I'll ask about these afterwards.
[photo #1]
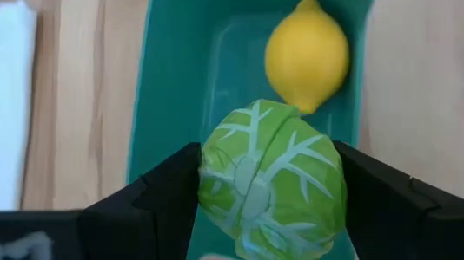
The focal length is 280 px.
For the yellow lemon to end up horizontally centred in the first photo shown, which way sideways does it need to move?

left

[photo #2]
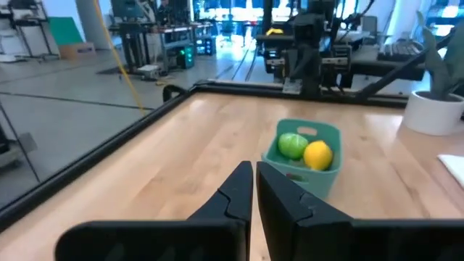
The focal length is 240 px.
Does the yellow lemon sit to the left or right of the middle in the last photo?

right

